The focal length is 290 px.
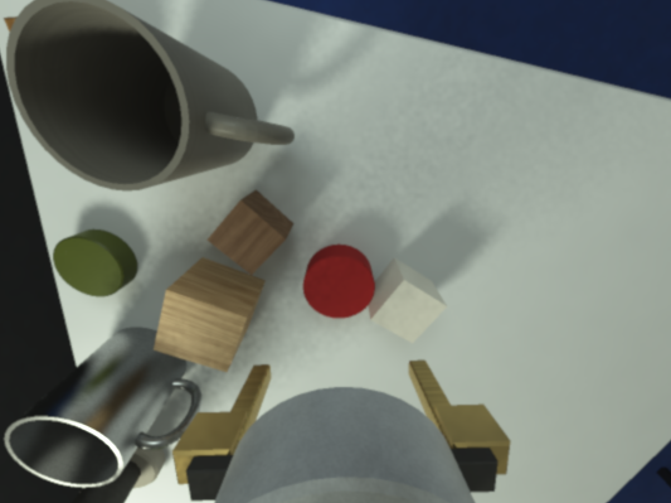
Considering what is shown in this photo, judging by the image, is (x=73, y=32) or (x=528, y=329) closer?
(x=73, y=32)

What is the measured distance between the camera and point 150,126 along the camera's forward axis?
202 mm

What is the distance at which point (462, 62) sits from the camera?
0.21 metres

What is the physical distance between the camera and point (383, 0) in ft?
3.14

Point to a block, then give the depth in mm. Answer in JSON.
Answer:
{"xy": [251, 232], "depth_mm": 214}

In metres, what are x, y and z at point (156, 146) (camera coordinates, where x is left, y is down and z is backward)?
(0.121, -0.070, -0.200)

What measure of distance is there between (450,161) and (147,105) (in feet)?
0.73

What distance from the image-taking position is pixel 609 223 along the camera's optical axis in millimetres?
251

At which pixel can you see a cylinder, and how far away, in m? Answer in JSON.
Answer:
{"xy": [339, 281], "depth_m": 0.244}

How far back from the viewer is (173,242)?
0.26m

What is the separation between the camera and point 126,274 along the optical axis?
25.6 cm

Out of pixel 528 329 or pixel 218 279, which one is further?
pixel 528 329

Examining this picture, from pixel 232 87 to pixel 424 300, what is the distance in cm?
20.1

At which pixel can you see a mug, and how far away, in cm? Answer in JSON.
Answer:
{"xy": [126, 96], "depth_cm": 18.0}

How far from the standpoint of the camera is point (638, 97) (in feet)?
0.71

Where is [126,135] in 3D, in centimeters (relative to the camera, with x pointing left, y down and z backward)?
(12.5, -6.9, -17.7)

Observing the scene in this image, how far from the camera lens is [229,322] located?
0.724 feet

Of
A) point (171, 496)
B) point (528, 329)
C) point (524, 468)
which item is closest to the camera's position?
point (528, 329)

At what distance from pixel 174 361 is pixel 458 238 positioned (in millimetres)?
307

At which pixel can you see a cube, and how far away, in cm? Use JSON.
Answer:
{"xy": [404, 301], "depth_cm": 23.1}

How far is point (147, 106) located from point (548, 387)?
0.47 m
